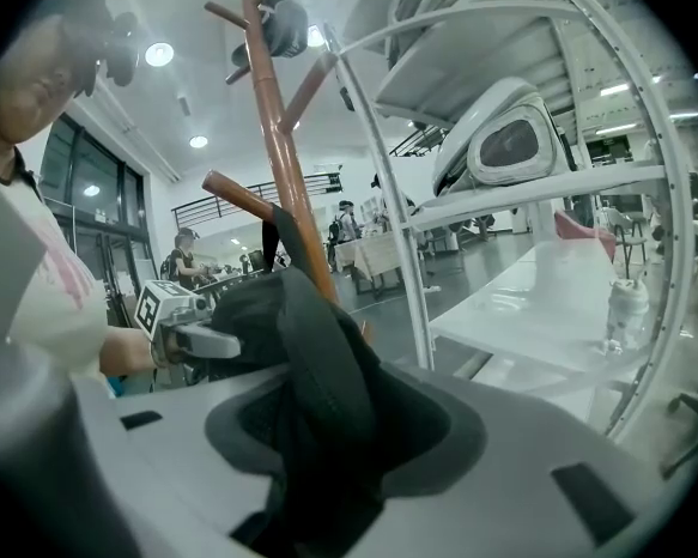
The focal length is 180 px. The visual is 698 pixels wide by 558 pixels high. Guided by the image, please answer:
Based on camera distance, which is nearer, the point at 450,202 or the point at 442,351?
the point at 450,202

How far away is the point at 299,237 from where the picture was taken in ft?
0.56

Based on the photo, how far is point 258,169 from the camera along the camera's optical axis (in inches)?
181.38

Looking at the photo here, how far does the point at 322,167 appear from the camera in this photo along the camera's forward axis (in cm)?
538.2

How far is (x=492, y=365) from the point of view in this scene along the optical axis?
2.644ft

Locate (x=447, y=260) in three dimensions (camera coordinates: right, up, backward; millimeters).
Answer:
(1825, 341, -3125)

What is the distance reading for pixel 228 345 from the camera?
0.17 meters

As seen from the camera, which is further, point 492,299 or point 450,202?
point 492,299

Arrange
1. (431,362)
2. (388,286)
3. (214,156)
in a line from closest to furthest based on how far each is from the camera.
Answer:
(431,362) < (388,286) < (214,156)

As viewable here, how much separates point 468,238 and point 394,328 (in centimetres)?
371.5

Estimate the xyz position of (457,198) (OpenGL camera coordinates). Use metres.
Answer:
(0.261, 0.191, -0.373)

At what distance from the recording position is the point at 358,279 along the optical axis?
94.31 inches

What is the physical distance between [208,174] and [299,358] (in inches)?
5.78

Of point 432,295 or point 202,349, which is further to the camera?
point 432,295

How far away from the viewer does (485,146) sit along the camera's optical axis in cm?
26.2

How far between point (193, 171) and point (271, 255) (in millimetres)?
6598

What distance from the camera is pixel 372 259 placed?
183.5 cm

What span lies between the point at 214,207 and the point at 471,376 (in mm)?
6409

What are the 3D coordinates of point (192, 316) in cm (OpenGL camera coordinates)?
(-23.4, -5.7, -21.5)

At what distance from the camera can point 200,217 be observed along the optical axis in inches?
166.14

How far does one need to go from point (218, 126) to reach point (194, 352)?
18.418 ft

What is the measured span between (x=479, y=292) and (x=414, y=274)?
1.380 ft

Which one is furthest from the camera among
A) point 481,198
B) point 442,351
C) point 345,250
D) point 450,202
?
point 345,250
